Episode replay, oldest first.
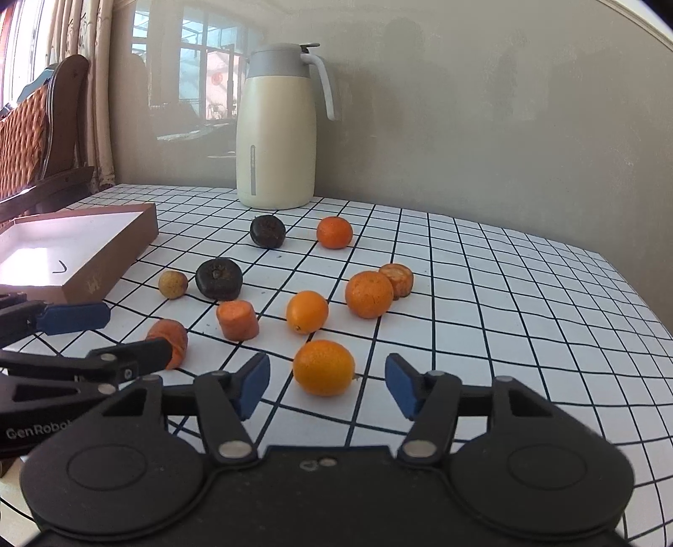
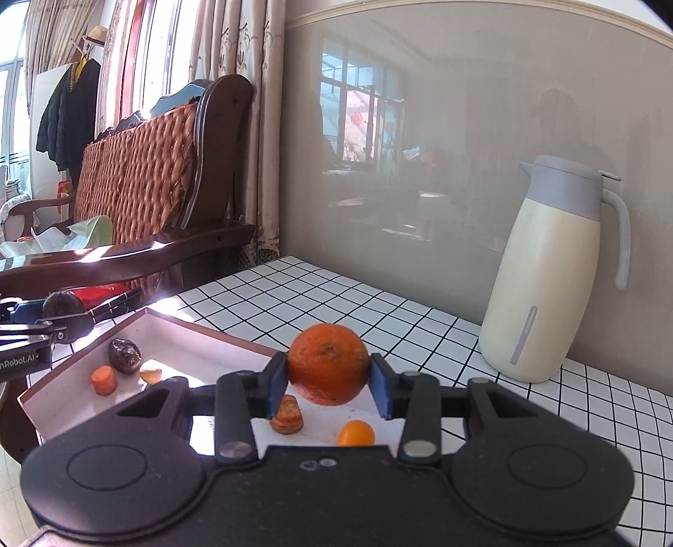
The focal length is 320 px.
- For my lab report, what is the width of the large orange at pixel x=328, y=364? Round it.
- About 3 cm
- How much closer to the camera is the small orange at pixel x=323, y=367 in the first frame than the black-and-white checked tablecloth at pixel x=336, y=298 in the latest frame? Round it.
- 34 cm
